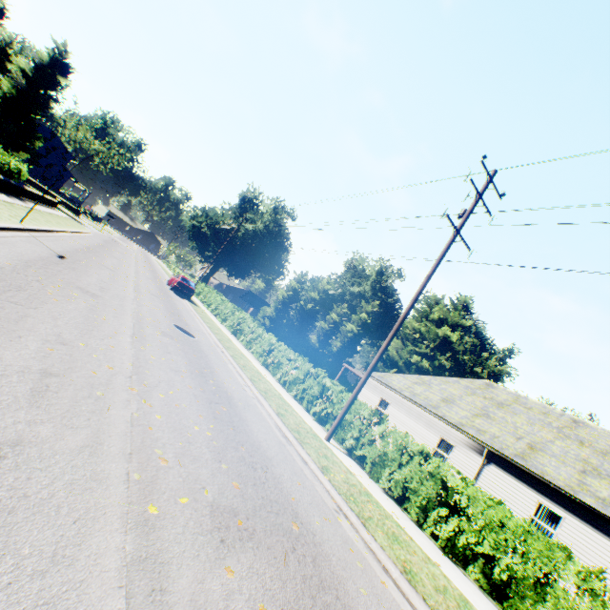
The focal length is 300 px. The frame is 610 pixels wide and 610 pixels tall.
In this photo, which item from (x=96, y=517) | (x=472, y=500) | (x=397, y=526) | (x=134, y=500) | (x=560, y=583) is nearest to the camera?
(x=96, y=517)

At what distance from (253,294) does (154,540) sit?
188 ft

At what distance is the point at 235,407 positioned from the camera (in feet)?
26.0

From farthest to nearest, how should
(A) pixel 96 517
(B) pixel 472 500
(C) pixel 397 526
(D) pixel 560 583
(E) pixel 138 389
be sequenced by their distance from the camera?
1. (D) pixel 560 583
2. (B) pixel 472 500
3. (C) pixel 397 526
4. (E) pixel 138 389
5. (A) pixel 96 517

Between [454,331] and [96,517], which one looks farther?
[454,331]

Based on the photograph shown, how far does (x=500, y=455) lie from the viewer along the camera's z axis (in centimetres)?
1487

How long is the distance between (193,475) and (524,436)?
1859 centimetres

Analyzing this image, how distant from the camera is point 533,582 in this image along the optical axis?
6.43 m

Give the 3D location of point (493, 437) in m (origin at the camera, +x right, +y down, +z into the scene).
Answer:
(9.95, 7.03, 16.12)

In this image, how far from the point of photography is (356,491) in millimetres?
7414

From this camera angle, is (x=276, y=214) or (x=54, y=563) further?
(x=276, y=214)

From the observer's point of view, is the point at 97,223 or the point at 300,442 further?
the point at 97,223

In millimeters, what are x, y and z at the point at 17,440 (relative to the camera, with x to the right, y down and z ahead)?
(-2720, 1285, 2887)

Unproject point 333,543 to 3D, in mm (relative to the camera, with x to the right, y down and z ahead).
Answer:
(438, 3715, 4746)

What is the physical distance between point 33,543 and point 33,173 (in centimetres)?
7218

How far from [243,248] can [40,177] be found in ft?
123

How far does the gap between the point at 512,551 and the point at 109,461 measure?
348 inches

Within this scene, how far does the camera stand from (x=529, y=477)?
14039mm

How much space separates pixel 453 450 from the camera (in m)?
16.8

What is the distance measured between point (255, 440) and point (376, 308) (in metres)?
50.6

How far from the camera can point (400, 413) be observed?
20250mm

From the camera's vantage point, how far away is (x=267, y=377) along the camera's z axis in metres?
14.8

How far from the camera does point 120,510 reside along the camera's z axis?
2887 millimetres
